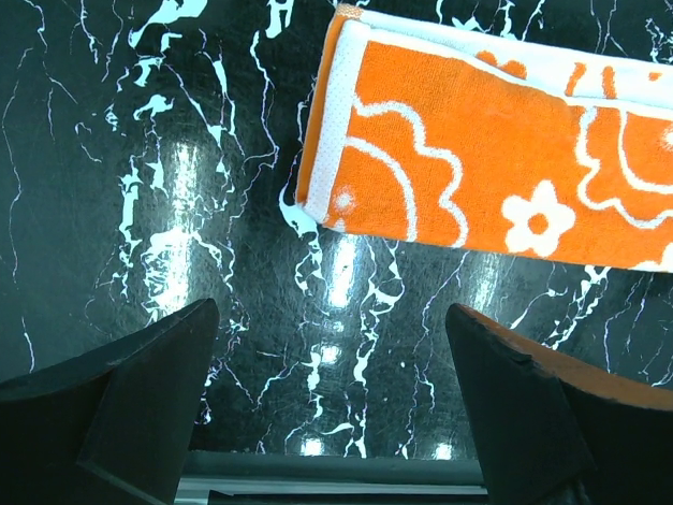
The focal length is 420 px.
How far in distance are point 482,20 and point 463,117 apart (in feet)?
0.196

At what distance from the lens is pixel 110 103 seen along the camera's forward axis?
0.756 ft

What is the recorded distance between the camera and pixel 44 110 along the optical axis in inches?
8.92

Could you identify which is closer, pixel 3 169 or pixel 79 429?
pixel 79 429

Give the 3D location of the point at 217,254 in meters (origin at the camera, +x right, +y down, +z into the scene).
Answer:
(-0.074, 0.001, 0.261)

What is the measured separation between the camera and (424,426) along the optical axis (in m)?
0.317

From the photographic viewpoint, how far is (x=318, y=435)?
1.004 ft

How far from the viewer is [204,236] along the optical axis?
0.257 meters

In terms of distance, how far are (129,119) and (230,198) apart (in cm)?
6.9

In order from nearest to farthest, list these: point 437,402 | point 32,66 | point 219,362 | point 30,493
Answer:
point 30,493 < point 32,66 < point 219,362 < point 437,402

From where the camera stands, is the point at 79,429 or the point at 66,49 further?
the point at 66,49

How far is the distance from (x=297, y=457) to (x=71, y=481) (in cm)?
26.7

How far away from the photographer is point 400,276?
0.282 meters

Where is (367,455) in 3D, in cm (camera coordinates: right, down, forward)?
(2.4, 15.5, 31.7)

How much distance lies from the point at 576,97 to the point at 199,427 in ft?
1.084

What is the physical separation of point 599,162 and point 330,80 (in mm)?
180

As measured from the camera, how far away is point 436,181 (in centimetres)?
25.7

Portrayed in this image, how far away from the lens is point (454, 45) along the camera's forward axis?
0.797 ft

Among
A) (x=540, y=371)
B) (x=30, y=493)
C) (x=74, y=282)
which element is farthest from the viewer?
(x=74, y=282)

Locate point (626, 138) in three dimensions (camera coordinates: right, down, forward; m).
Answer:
(0.185, -0.073, 0.265)

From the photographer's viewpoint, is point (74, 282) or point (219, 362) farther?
point (219, 362)

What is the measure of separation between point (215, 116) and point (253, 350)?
150mm

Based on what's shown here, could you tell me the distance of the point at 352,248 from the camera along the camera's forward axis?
0.272 metres
